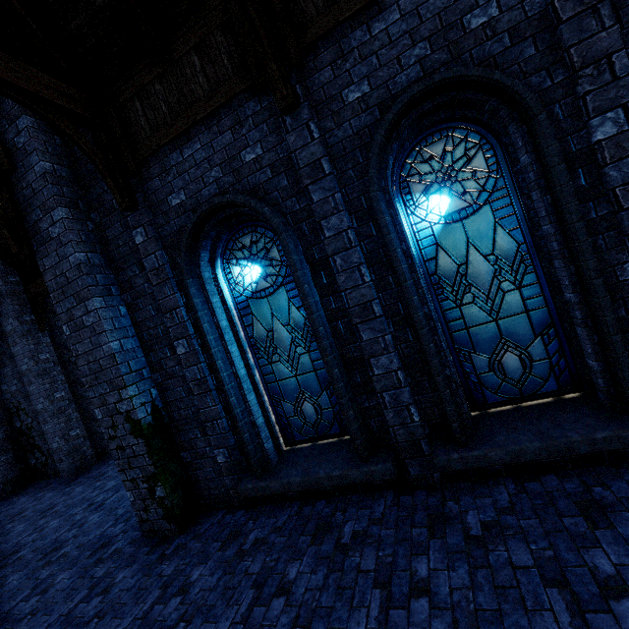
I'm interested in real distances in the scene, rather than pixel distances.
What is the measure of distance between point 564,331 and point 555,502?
6.33 feet

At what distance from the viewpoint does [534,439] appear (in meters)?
3.49

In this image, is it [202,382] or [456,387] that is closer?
[456,387]

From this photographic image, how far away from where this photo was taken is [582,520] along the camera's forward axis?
3.05 m

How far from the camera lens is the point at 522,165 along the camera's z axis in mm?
3504

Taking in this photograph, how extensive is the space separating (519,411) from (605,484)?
100cm

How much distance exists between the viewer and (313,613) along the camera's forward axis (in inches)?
121

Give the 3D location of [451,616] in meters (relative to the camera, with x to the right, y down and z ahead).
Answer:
(1.15, 2.53, 2.63)

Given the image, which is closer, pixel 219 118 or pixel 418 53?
pixel 418 53

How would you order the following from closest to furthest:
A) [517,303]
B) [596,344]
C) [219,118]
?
[596,344] < [517,303] < [219,118]

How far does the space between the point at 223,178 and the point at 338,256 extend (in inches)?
82.5

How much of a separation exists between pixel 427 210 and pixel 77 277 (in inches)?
217

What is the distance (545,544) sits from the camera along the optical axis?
294 centimetres

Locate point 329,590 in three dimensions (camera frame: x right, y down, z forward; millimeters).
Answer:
(159, 2869, 3273)

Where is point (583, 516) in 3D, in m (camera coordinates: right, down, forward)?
(2.64, 1.98, 3.09)

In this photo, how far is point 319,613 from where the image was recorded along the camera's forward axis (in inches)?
121

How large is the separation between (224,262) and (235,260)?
211 millimetres

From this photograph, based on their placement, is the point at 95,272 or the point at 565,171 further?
the point at 95,272

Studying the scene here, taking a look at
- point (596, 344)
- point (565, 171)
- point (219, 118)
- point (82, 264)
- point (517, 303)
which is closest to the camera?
point (565, 171)

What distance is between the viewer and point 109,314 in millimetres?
5258

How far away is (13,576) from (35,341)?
26.3 feet

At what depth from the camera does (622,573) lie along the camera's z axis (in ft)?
8.23

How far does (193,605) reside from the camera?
3.70m
